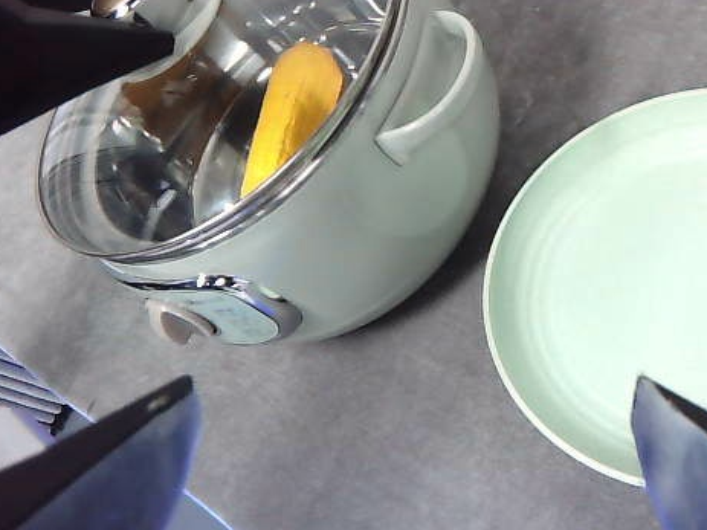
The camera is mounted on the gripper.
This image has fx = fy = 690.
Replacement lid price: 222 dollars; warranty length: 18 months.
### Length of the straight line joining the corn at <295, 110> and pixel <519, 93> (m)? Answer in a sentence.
I get 0.145 metres.

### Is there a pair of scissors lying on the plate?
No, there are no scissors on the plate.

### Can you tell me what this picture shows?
A pale green cooking pot with a glass lid and a yellow item showing through it sits beside a light green plate on a grey surface, with dark gripper parts at the edges.

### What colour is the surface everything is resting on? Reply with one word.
Grey

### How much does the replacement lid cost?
The replacement lid costs 222 dollars.

